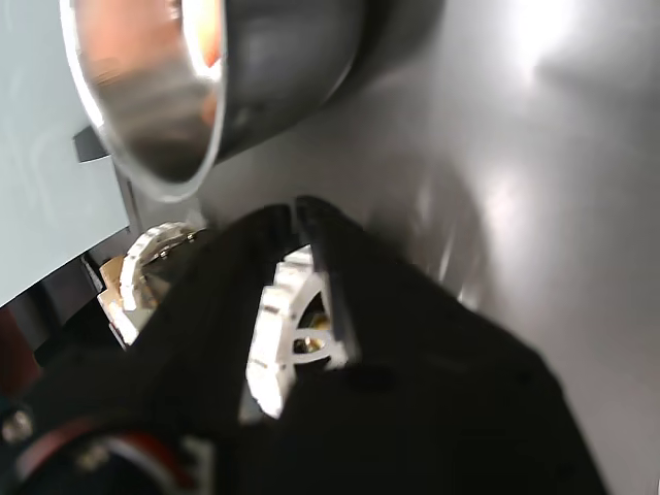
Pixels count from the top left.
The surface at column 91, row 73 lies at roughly 10.4 in from the camera.
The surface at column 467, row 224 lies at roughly 8.8 in from the camera.
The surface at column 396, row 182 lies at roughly 9.7 in from the camera.
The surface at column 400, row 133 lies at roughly 8.9 in from the camera.
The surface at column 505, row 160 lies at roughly 7.5 in from the camera.
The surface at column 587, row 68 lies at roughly 5.5 in from the camera.
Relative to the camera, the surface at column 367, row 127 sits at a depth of 9.5 in.
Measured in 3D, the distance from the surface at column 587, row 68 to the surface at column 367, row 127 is 5.2 in.
